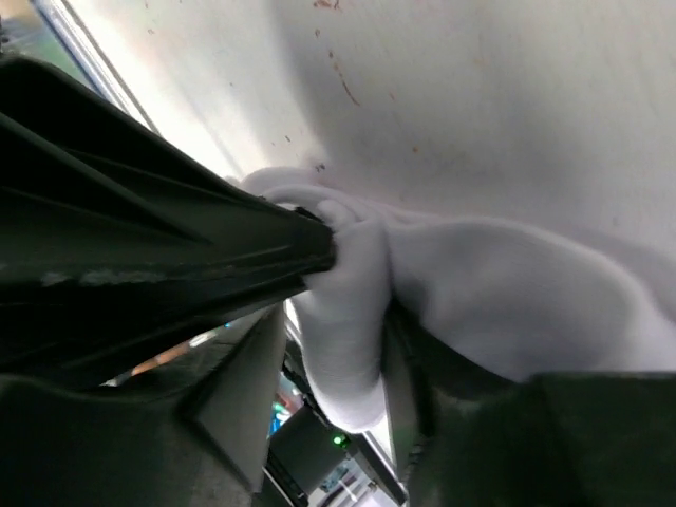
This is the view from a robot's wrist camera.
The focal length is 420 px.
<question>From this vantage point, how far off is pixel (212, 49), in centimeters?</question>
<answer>About 13.7 centimeters.</answer>
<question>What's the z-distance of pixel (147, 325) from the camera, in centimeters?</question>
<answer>About 7.7 centimeters.</answer>
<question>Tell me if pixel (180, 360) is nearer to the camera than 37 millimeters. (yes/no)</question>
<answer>No.</answer>
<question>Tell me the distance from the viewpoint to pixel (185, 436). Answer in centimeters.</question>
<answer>About 6.7 centimeters.</answer>
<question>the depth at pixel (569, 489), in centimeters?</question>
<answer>About 3.4 centimeters.</answer>
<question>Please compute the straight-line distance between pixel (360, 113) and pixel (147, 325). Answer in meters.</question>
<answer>About 0.065 meters.</answer>
